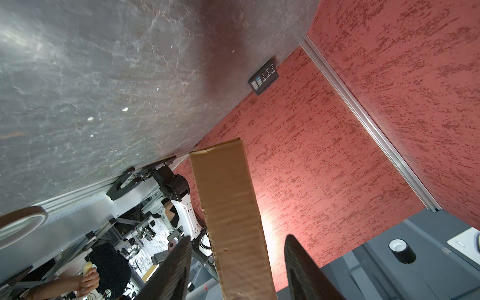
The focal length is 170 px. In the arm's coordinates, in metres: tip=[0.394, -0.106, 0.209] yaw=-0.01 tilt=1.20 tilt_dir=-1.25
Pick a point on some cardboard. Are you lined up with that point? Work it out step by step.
Cardboard: at (231, 207)
Going straight down, the gripper lands: above the picture
Gap right in the picture: about -0.003 m
Gap up in the picture: about -0.067 m
Picture right, in the arm's axes = (cos(yaw), sin(yaw)) = (cos(-0.01), sin(-0.01)) = (1.000, -0.010)
Picture up, in the arm's axes = (-sin(yaw), cos(yaw)) = (0.010, 1.000)
Move = gap right * picture right + gap up * picture up = -0.003 * (1.000, -0.010) + (-0.067) * (0.010, 1.000) = (-0.004, -0.067) m
Target = tip + move = (0.394, -0.106) + (-0.004, -0.067) = (0.390, -0.173) m
Distance to move = sqrt((-0.004)^2 + (-0.067)^2) = 0.067 m
Lined up (within 0.02 m)? 0.067 >= 0.02, so no
